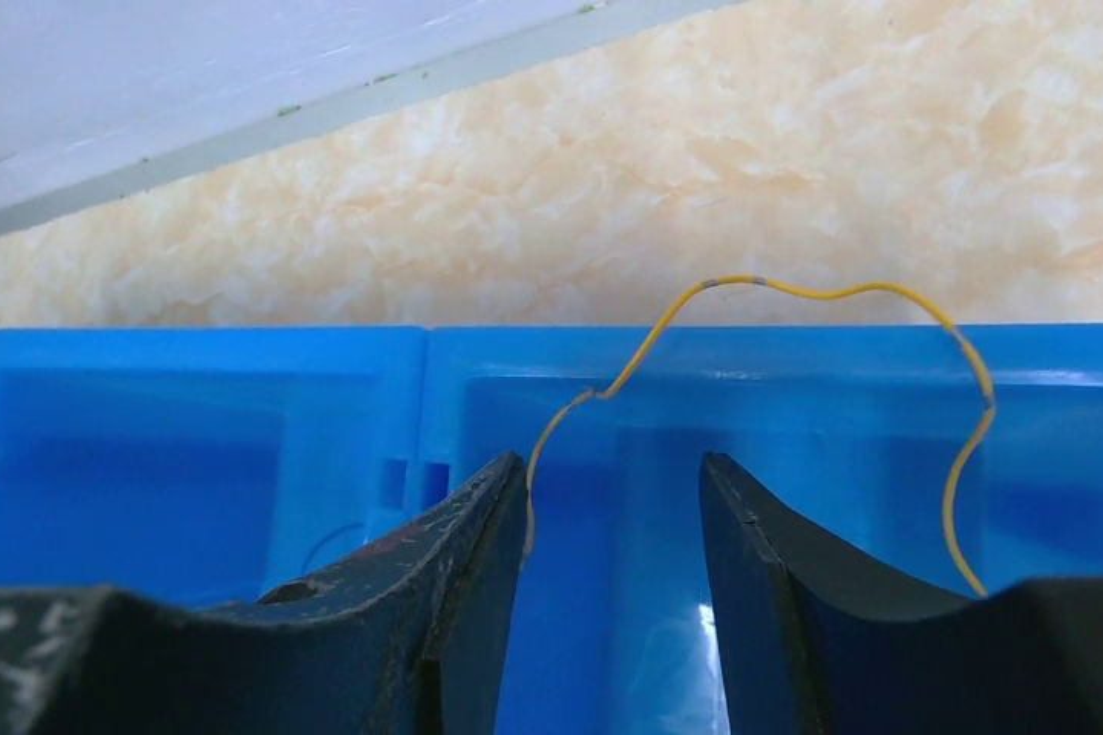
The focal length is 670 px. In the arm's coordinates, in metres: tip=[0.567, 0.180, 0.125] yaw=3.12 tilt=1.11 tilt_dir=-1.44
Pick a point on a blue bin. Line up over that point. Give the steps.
Blue bin: pixel (206, 455)
Where the gripper would land: (698, 484)
Offset right in the image ~ -0.186 m
Offset up in the image ~ 0.012 m
Image right, in the arm's axes = (cos(yaw), sin(yaw)) = (cos(3.12), sin(3.12)) = (-1.000, 0.022)
Image up, in the arm's axes = (-sin(yaw), cos(yaw)) = (-0.022, -1.000)
Move = offset right * image right + offset up * image up = -0.186 * (-1.000, 0.022) + 0.012 * (-0.022, -1.000) = (0.186, -0.016) m
Target = tip + move = (0.567, 0.180) + (0.186, -0.016) = (0.753, 0.164) m
Length of the move = sqrt(0.186**2 + (-0.016)**2) = 0.187 m
Already lined up (within 0.02 m)? 0.187 >= 0.02, so no
